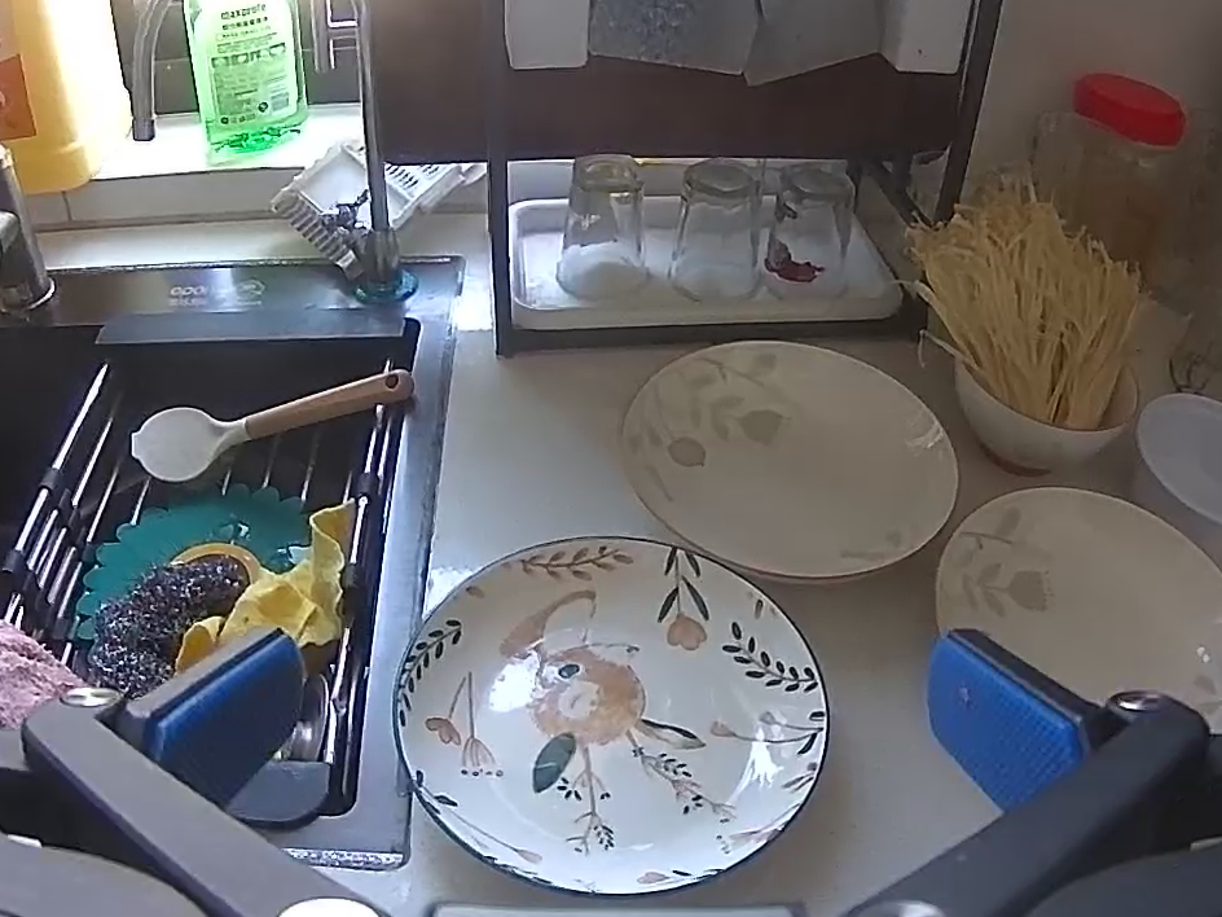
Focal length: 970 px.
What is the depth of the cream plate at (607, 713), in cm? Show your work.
Real size ≈ 18.2 cm
Edge pixels: (396, 716), (827, 716)
Apparent size = 827 - 396 = 431 px
Depth = focal length · real size / apparent size = 970 · 18.2 / 431 = 41.0 cm
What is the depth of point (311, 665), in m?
0.487
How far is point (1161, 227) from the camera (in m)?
0.655
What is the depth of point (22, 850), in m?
0.060
